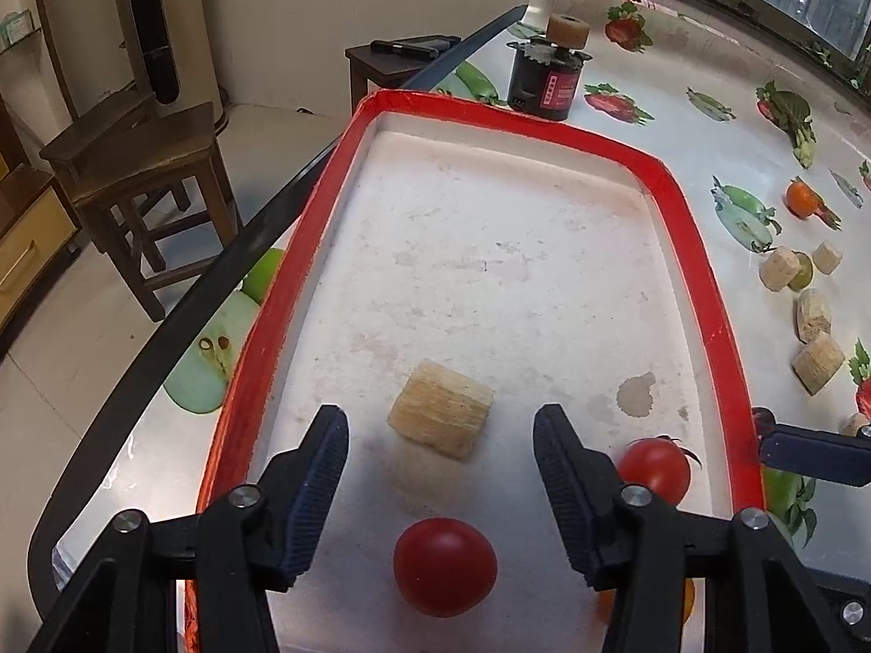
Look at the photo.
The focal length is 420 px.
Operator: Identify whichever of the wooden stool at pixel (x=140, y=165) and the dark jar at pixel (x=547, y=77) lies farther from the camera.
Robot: The wooden stool.
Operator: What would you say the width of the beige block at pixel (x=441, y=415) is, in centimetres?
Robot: About 3.0cm.
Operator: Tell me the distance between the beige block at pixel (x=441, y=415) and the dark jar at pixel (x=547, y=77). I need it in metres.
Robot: About 0.284m.
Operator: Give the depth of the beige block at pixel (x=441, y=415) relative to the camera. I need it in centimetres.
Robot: About 13.7cm.
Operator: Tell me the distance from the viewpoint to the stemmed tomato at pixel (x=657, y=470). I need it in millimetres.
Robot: About 130mm.
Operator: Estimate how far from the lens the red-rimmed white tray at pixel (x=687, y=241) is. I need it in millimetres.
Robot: About 220mm.
